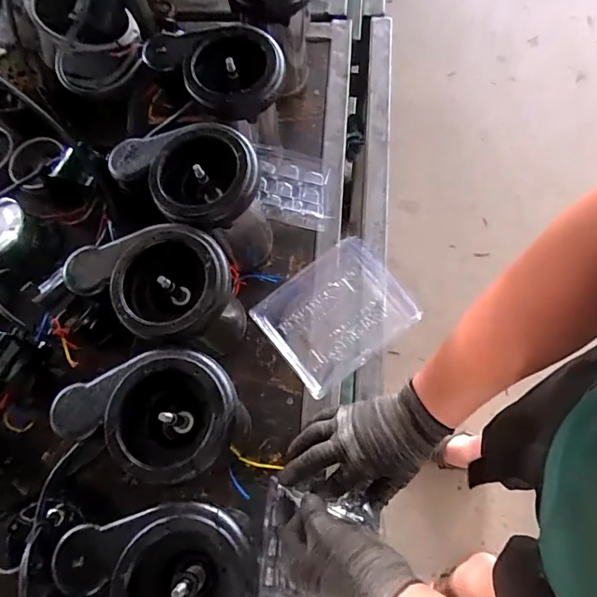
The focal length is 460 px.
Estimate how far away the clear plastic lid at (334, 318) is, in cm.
60.5
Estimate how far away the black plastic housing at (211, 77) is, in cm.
55.0
